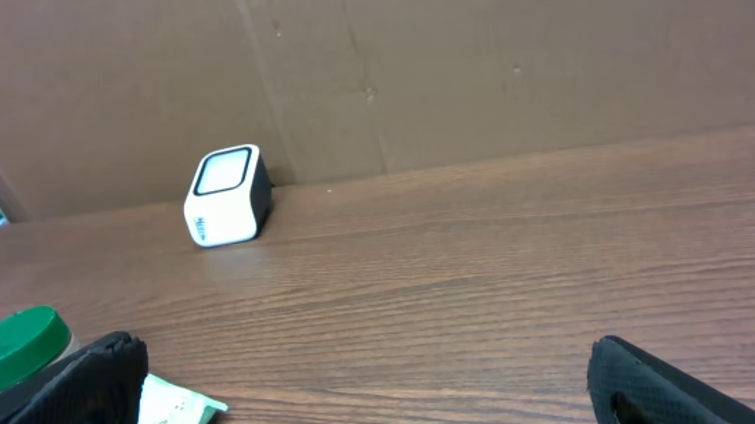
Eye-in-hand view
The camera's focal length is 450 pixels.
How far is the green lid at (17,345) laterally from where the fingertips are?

It comes to 25.8 cm to the left.

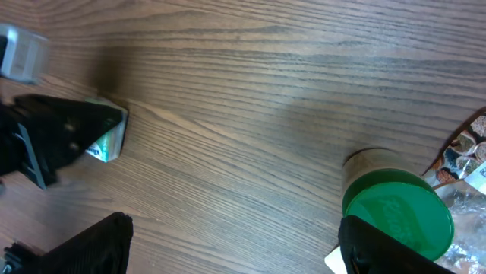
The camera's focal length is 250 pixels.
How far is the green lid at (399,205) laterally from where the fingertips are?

It comes to 10.5 cm to the right.

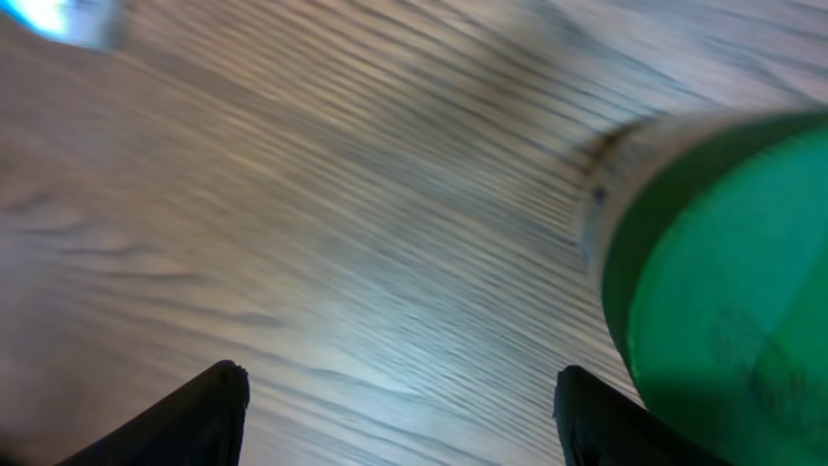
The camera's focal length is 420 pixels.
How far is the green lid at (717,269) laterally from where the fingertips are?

It comes to 4.5 cm to the right.

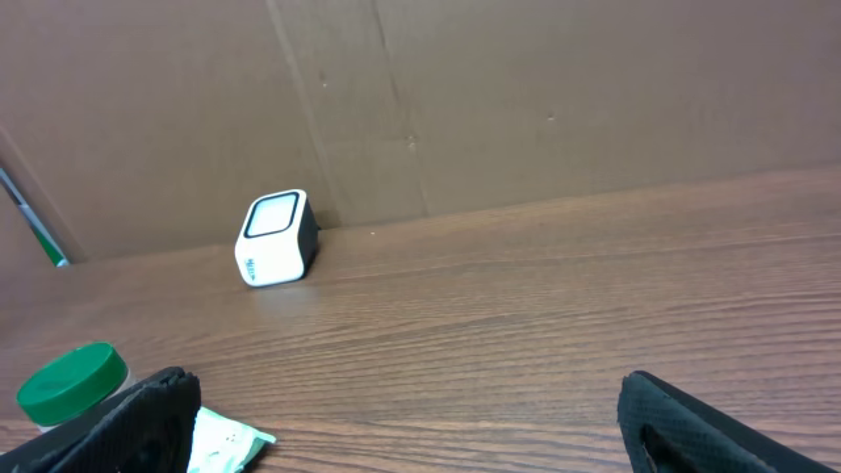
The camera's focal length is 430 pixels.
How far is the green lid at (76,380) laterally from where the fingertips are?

It comes to 25.8 cm to the left.

